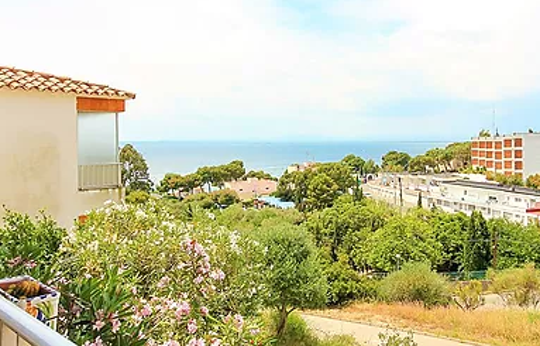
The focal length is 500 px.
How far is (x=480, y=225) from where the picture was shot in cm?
2176

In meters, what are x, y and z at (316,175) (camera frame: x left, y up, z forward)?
(-3.14, -0.15, 32.61)

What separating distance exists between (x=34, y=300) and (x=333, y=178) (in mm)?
31267

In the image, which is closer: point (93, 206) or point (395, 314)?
point (93, 206)

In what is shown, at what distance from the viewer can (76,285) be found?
2.31m

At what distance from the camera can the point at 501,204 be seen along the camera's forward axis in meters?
29.5

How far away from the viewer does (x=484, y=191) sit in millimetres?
31155

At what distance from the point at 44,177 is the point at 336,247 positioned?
16.1 meters

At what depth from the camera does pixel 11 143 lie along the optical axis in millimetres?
7345

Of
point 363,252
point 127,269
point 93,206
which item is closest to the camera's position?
point 127,269

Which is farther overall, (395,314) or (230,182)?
(230,182)

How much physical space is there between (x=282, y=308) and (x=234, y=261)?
5.00 metres

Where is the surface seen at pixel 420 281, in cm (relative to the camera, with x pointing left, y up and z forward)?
(-499, -355, 1626)

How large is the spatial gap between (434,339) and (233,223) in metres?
8.24

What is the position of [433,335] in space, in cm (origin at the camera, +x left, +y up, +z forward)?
(-423, -415, 1277)

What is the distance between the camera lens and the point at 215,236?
18.4 ft

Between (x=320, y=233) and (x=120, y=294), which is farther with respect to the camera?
(x=320, y=233)

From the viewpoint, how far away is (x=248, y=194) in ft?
130

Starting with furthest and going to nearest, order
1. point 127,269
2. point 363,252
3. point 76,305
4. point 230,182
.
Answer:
1. point 230,182
2. point 363,252
3. point 127,269
4. point 76,305

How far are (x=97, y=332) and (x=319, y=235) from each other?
20.3 meters

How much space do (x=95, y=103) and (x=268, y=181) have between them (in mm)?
36590

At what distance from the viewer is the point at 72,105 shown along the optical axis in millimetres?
7834

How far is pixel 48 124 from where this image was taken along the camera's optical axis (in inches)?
299
